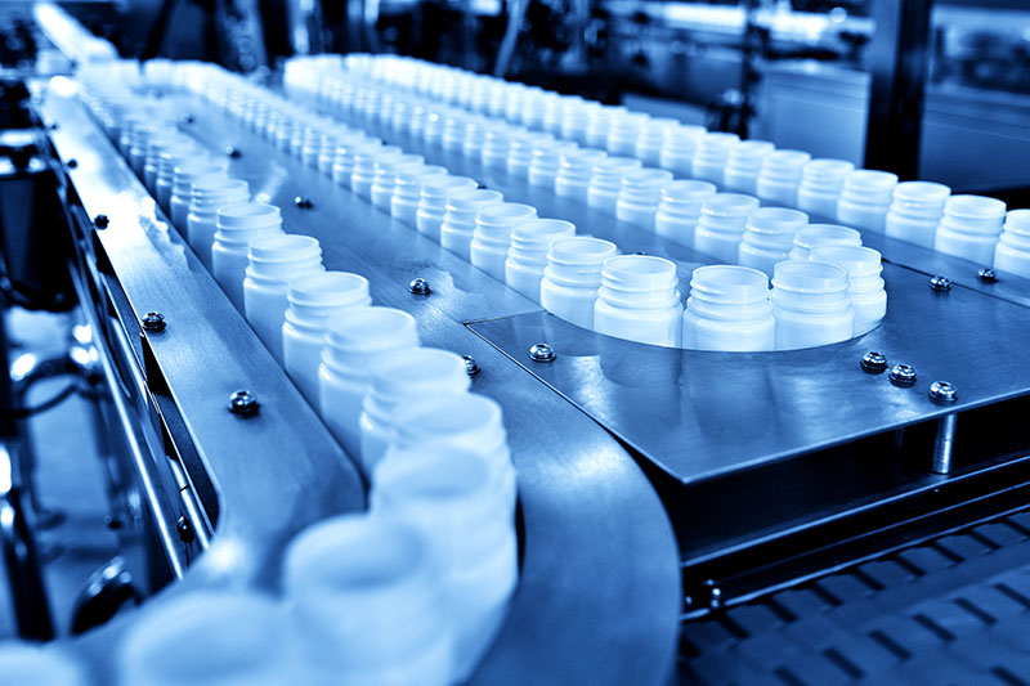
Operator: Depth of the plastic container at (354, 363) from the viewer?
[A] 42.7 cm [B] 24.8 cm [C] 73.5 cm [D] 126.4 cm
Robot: [C] 73.5 cm
